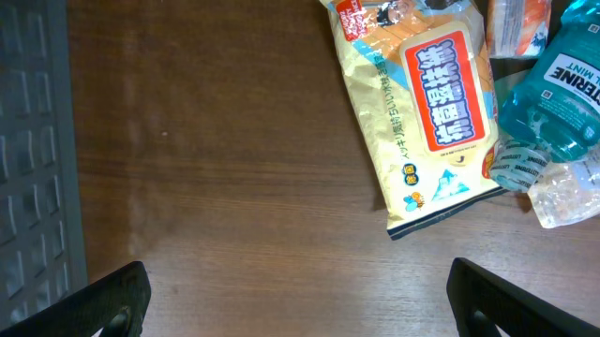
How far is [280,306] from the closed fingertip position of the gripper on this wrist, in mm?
248

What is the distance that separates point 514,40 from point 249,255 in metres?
0.290

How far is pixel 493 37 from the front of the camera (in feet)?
0.770

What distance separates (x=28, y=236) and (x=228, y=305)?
0.181 metres

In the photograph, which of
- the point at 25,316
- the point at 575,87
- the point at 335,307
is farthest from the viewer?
the point at 335,307

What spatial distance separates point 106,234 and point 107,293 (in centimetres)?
25.6

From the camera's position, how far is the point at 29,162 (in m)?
0.210

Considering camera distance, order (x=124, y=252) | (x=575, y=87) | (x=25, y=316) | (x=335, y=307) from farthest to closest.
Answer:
(x=335, y=307), (x=124, y=252), (x=575, y=87), (x=25, y=316)

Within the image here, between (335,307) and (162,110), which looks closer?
(162,110)

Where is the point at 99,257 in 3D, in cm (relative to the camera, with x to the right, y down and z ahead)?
(-19.5, 8.7, 29.4)

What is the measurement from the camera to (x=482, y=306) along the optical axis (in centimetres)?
7.8

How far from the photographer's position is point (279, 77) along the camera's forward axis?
0.864 feet

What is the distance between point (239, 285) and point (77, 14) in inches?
11.00

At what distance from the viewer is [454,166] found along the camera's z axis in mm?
249

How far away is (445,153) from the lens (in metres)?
0.248

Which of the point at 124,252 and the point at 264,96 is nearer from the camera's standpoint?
the point at 264,96

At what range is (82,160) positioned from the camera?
271 mm

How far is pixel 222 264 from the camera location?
0.302 metres

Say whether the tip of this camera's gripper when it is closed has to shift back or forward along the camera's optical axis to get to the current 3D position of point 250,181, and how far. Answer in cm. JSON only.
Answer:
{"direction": "forward", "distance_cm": 18.8}

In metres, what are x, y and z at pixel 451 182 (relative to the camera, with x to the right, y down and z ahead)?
(0.127, 0.011, 0.254)

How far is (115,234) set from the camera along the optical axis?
28.9 centimetres

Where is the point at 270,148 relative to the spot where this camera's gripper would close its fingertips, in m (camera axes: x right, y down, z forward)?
(-0.026, -0.053, 0.182)

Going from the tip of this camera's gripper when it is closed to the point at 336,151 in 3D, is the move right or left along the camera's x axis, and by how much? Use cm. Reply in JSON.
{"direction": "right", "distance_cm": 3.4}

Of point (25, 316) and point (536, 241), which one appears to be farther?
point (536, 241)

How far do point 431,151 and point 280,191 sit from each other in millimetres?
137

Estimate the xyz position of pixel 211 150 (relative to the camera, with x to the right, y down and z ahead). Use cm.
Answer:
(-8.0, -1.7, 27.5)

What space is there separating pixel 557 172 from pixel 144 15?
37.6cm
